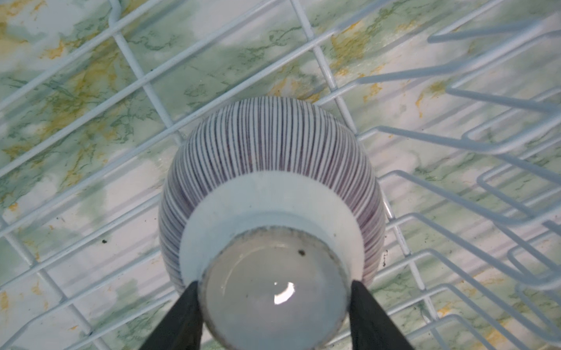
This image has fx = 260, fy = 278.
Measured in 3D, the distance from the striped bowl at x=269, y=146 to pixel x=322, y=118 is 3 centimeters.
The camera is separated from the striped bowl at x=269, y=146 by 10 centimeters.
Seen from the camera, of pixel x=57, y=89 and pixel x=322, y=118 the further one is pixel x=57, y=89.
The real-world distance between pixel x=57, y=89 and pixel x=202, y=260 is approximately 14 centimeters.
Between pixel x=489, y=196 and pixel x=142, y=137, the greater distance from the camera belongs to pixel x=489, y=196.
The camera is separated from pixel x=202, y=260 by 9 centimeters.
